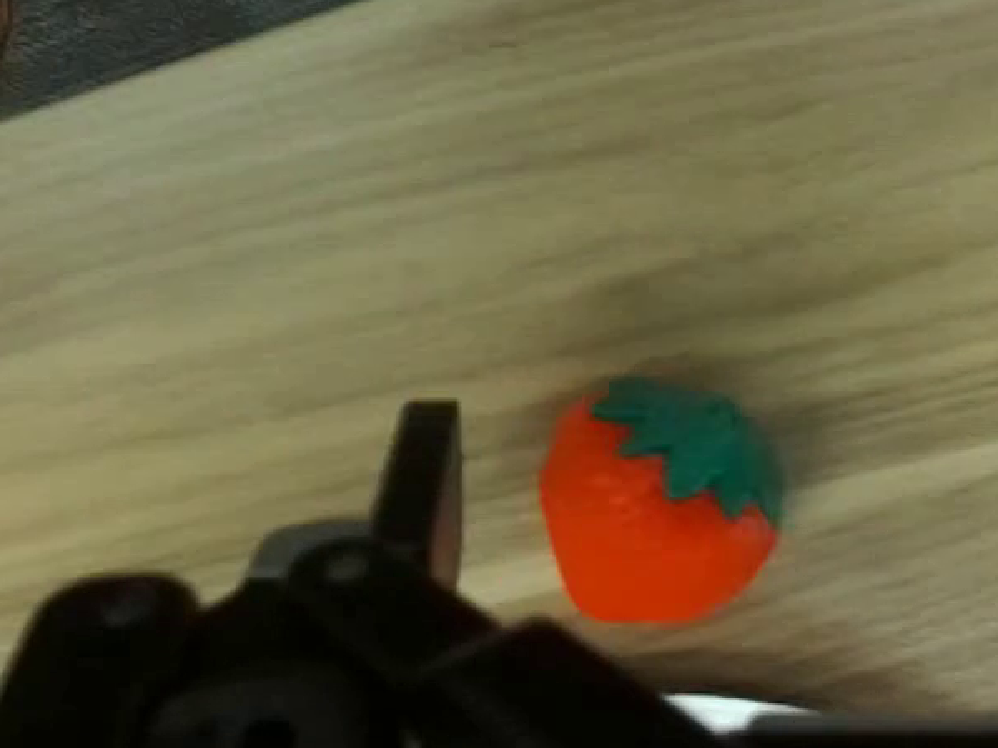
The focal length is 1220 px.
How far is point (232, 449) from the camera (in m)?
0.257
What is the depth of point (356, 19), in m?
0.227
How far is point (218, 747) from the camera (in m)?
0.111
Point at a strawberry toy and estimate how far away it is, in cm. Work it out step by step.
Position in the image: (646, 519)
Edges: (539, 501), (782, 501)
Span in the image = 782 − 539 = 243 px
Actual span ≈ 4.5 cm
Distance from the camera = focal length × actual span / span in the image = 1220 × 4.5 / 243 = 22.6 cm
